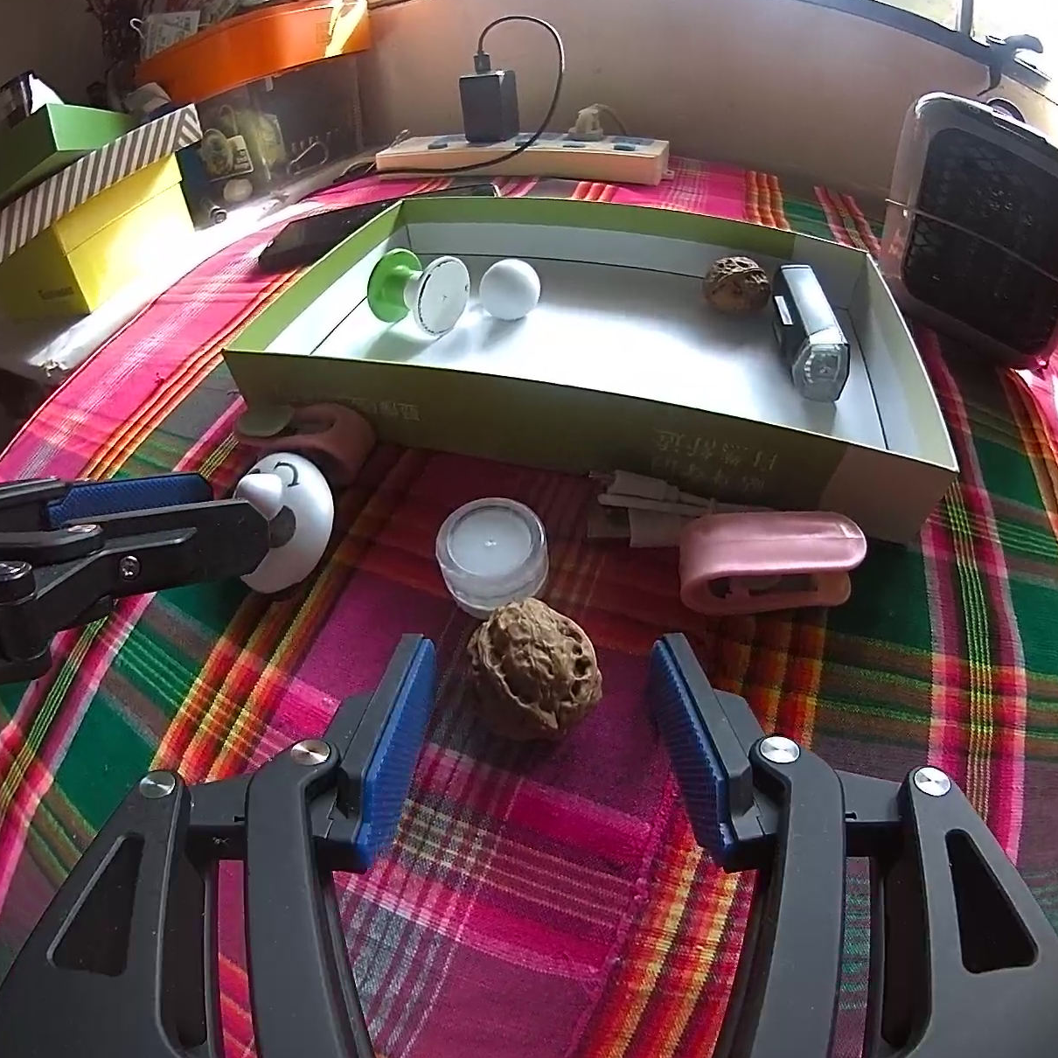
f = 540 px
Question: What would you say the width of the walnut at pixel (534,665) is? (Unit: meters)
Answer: 0.025 m

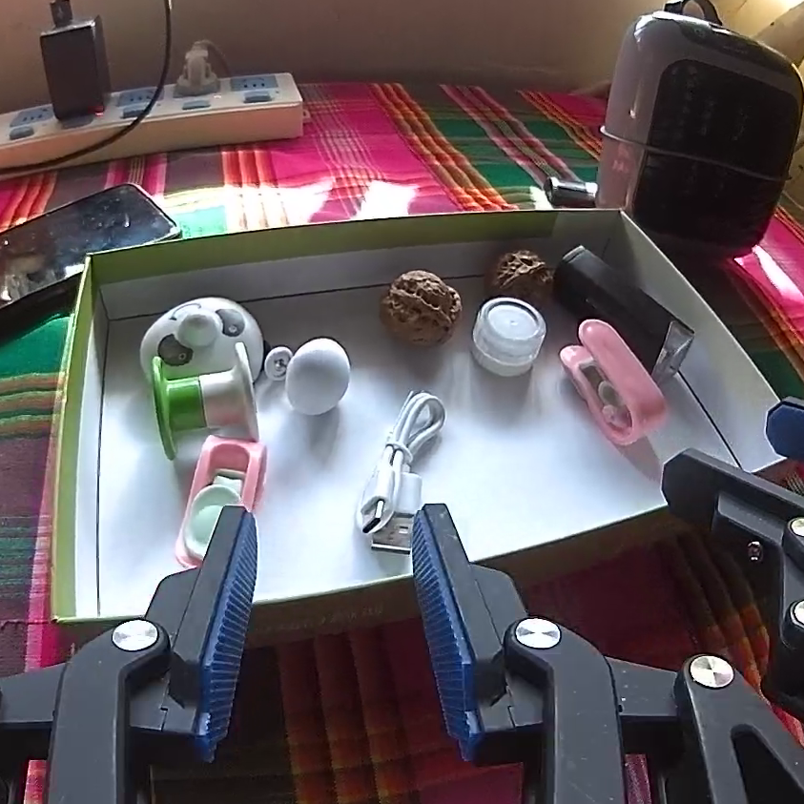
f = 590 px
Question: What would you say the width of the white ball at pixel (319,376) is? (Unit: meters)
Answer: 0.021 m

